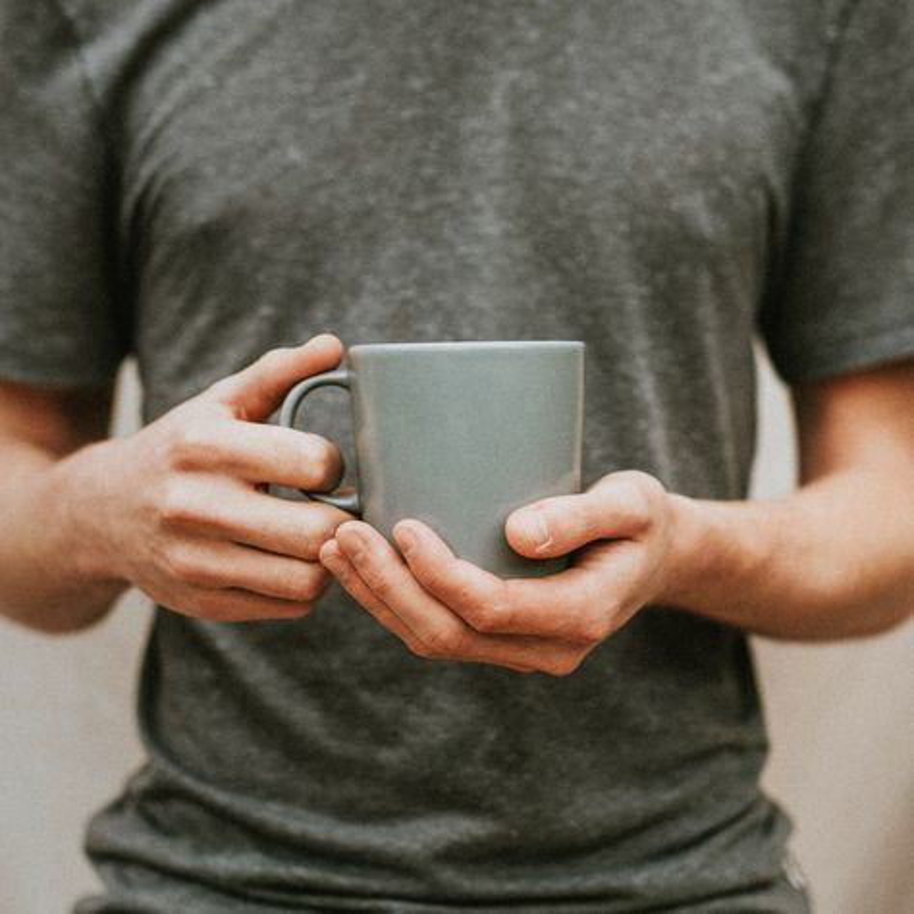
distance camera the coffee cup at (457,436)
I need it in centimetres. ~65 cm
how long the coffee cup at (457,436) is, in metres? ~0.11 m
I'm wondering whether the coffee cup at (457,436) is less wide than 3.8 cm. no
